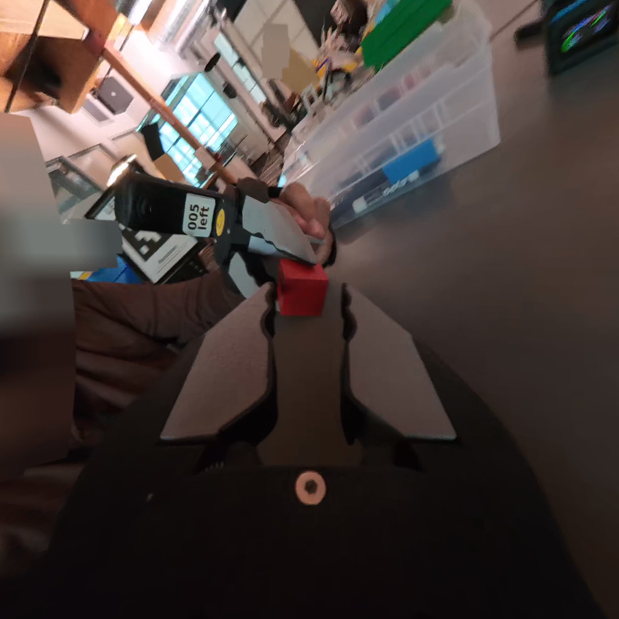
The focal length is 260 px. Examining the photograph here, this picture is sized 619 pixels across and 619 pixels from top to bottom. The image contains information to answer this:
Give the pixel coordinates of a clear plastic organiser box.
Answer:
[418,117]

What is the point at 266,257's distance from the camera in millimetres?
243

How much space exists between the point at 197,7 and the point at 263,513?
7.165 meters

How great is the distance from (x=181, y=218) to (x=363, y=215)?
25.8 cm

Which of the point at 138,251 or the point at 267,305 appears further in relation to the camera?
the point at 138,251

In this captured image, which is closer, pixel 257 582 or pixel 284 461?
pixel 257 582

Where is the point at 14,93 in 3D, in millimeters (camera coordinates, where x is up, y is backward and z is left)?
(2561, -3072, 3495)

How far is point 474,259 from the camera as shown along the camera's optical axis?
223mm

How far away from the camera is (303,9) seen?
4915 millimetres

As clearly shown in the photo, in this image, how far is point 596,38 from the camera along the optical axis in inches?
10.18

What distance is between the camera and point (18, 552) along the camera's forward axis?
0.247 m

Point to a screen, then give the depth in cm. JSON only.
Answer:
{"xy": [582, 36], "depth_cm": 26.1}

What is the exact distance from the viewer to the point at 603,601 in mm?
98

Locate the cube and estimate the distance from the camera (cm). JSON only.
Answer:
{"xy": [301, 294], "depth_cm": 14.7}

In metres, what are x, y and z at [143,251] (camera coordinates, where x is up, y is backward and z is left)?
(0.179, -0.801, 0.511)

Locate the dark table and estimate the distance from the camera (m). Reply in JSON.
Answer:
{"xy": [502, 301], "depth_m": 0.187}

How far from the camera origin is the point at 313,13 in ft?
15.832

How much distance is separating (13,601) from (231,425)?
38.1 cm

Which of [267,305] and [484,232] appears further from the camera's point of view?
[484,232]

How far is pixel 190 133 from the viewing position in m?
4.474

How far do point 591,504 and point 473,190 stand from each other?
268 mm
